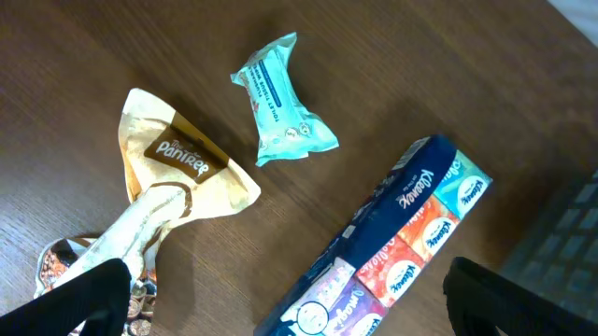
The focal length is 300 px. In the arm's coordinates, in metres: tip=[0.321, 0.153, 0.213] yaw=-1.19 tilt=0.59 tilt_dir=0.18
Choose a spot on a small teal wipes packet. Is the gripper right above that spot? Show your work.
Small teal wipes packet: pixel (293, 131)
Where the gripper would land: (269, 226)
Offset right in the image ≈ 0.018 m
Offset up in the image ≈ 0.091 m
Image right, in the arm's axes = (cos(yaw), sin(yaw)) = (cos(-1.19), sin(-1.19)) = (0.372, -0.928)
Image up, in the arm's axes = (-sin(yaw), cos(yaw)) = (0.928, 0.372)
Move = offset right × image right + offset up × image up = 0.018 × (0.372, -0.928) + 0.091 × (0.928, 0.372) = (0.091, 0.017) m
Target = tip + move = (0.321, 0.153) + (0.091, 0.017) = (0.412, 0.170) m
Distance to move = √(0.091² + 0.017²) = 0.093 m
Lined up (within 0.02 m)? 0.093 ≥ 0.02, so no
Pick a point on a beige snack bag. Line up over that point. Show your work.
Beige snack bag: pixel (190, 186)
Where the gripper would land: (269, 226)
Offset right in the image ≈ -0.073 m
Offset up in the image ≈ 0.038 m
Image right, in the arm's axes = (cos(yaw), sin(yaw)) = (cos(-1.19), sin(-1.19)) = (0.372, -0.928)
Image up, in the arm's axes = (-sin(yaw), cos(yaw)) = (0.928, 0.372)
Move = offset right × image right + offset up × image up = -0.073 × (0.372, -0.928) + 0.038 × (0.928, 0.372) = (0.008, 0.082) m
Target = tip + move = (0.321, 0.153) + (0.008, 0.082) = (0.329, 0.235) m
Distance to move = √(0.008² + 0.082²) = 0.082 m
Lined up to begin with (within 0.02 m)? 0.082 ≥ 0.02, so no
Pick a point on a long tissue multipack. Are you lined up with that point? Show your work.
Long tissue multipack: pixel (364, 271)
Where the gripper would land: (269, 226)
Offset right in the image ≈ 0.082 m
Offset up in the image ≈ -0.035 m
Image right, in the arm's axes = (cos(yaw), sin(yaw)) = (cos(-1.19), sin(-1.19)) = (0.372, -0.928)
Image up, in the arm's axes = (-sin(yaw), cos(yaw)) = (0.928, 0.372)
Move = offset right × image right + offset up × image up = 0.082 × (0.372, -0.928) + (-0.035) × (0.928, 0.372) = (-0.002, -0.089) m
Target = tip + move = (0.321, 0.153) + (-0.002, -0.089) = (0.319, 0.064) m
Distance to move = √((-0.002)² + (-0.089)²) = 0.089 m
Lined up (within 0.02 m)? 0.089 ≥ 0.02, so no
